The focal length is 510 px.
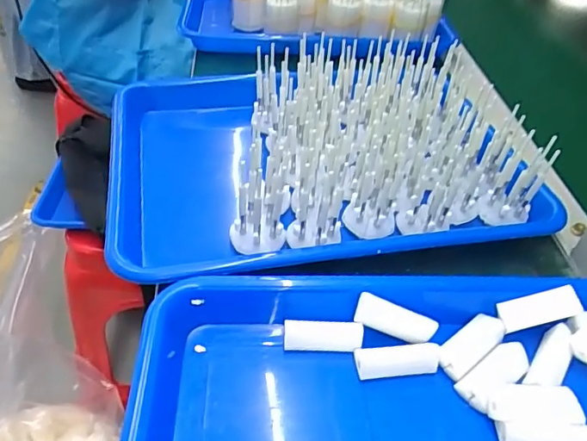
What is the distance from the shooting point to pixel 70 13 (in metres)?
0.88

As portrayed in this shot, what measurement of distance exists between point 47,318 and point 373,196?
68.0 centimetres

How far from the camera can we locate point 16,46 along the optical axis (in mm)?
1791

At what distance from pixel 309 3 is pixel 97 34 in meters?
0.51

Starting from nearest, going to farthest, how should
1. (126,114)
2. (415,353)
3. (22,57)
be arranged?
(415,353), (126,114), (22,57)

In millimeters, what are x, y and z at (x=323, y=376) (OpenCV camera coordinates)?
(17, 89, 288)

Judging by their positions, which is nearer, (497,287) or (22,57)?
(497,287)

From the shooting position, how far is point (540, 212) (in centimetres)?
38.2

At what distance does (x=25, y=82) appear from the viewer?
71.53 inches

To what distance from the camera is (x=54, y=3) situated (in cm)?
85.6

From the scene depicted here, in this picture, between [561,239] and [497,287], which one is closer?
[497,287]

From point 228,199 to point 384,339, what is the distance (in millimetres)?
171

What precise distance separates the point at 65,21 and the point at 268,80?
0.63 m

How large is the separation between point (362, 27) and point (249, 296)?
42.3 centimetres

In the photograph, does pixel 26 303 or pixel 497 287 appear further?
pixel 26 303

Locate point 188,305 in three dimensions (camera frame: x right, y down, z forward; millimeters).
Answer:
(-62, 50, 297)

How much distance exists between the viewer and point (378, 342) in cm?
29.2

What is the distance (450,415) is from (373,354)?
0.169 ft

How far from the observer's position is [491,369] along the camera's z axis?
28.5 centimetres

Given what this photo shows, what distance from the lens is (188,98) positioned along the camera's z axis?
0.49 meters

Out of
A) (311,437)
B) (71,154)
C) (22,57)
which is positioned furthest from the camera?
(22,57)

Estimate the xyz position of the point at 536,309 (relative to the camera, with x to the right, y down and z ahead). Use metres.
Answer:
(0.147, 0.054, 0.306)

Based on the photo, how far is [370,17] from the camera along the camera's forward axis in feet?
1.97
